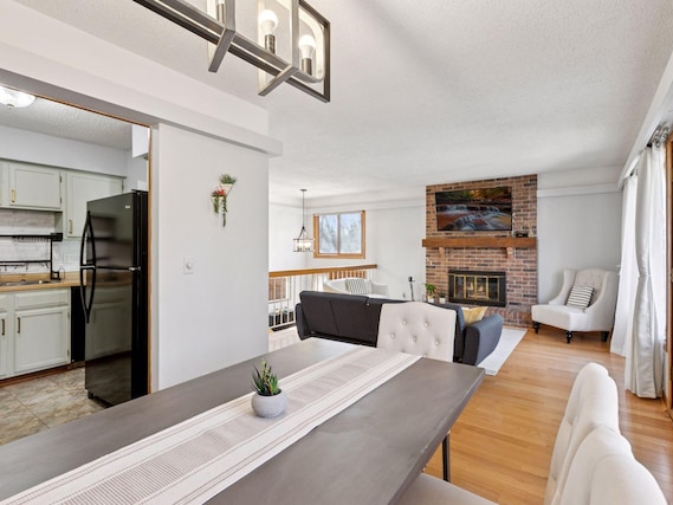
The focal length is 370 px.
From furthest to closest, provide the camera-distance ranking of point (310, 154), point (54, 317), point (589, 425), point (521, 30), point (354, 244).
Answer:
point (354, 244)
point (310, 154)
point (54, 317)
point (521, 30)
point (589, 425)

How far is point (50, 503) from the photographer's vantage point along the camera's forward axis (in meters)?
0.77

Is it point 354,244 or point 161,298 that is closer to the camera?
point 161,298

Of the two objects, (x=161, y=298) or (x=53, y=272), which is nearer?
(x=161, y=298)

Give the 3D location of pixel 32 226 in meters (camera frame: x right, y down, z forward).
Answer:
(-3.28, -0.28, 4.01)

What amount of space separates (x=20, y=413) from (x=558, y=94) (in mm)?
4843

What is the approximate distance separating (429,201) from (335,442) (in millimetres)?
6359

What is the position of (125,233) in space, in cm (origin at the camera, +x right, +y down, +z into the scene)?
(-154, -14, 271)

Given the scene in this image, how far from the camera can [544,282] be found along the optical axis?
5937mm

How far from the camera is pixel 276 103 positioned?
3010mm

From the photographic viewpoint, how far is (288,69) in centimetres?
123

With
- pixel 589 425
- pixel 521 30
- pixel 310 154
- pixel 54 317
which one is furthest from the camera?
pixel 310 154

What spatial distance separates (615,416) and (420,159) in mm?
4412

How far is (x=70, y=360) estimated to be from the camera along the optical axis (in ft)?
12.5

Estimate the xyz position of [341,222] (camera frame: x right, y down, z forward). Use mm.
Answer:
(116, -695, 8616)

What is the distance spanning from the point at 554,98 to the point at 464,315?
197cm

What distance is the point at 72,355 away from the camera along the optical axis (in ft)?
12.5

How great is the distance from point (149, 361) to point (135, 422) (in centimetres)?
156

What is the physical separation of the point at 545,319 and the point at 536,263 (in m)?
1.12

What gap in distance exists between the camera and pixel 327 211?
28.3 feet

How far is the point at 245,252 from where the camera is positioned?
3.02 meters

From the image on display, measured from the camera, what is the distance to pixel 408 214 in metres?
7.56
